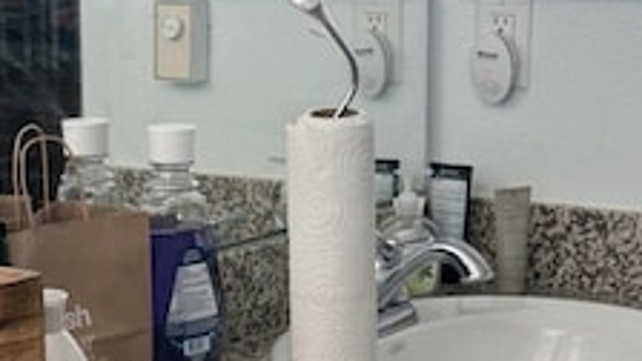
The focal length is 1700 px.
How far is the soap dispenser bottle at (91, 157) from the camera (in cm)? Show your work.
Endpoints: (90, 116), (86, 209)
Actual size ~ 9.2 cm
Size in pixels = sqrt((90 - 86)**2 + (209 - 116)**2) = 93 px
Distance from the camera = focal length * actual size / size in pixels = 1700 * 9.2 / 93 = 168.2 cm
